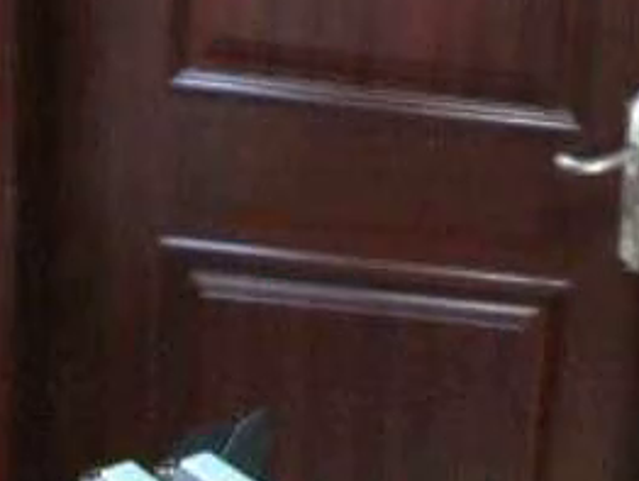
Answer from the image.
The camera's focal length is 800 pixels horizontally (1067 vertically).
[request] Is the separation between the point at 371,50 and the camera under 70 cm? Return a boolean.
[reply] false
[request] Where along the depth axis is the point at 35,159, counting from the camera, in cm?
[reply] 83.2 cm
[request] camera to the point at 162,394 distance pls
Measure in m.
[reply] 0.911 m
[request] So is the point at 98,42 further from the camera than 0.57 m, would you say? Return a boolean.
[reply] true
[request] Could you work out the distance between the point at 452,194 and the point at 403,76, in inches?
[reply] 4.2 in
